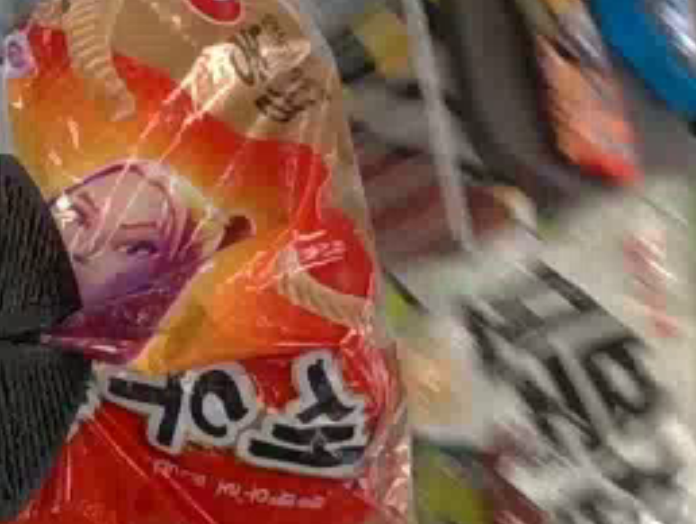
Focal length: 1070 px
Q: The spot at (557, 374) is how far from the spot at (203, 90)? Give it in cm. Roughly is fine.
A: 17 cm
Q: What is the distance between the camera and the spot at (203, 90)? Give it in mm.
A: 214 mm
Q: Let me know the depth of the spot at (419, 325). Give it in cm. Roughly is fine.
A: 36 cm
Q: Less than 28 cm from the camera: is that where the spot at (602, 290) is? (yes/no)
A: no
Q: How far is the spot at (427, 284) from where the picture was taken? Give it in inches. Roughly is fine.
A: 15 in
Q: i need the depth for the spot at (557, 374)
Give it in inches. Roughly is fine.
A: 13 in
